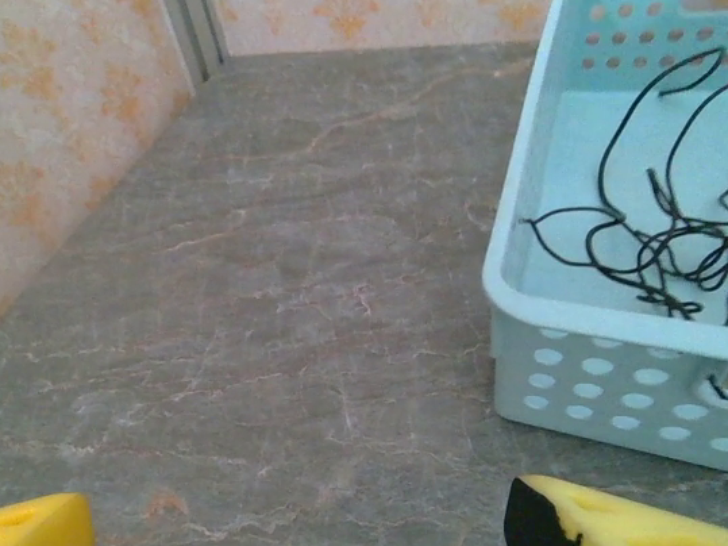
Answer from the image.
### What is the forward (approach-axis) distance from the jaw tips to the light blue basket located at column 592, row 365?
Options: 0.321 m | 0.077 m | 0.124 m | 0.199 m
0.077 m

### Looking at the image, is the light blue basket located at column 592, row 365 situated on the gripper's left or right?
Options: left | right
right

